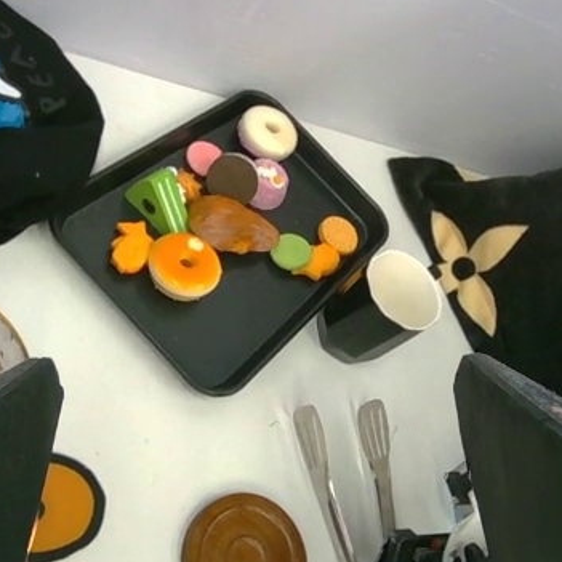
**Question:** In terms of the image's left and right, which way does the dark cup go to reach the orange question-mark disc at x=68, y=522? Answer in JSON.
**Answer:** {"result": "left"}

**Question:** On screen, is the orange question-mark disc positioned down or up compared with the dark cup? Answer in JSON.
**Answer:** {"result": "down"}

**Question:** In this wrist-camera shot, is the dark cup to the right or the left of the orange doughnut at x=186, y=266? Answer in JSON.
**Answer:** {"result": "right"}

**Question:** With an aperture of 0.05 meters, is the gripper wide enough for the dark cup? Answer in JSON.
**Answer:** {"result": false}

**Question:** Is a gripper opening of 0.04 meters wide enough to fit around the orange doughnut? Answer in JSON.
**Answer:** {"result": false}

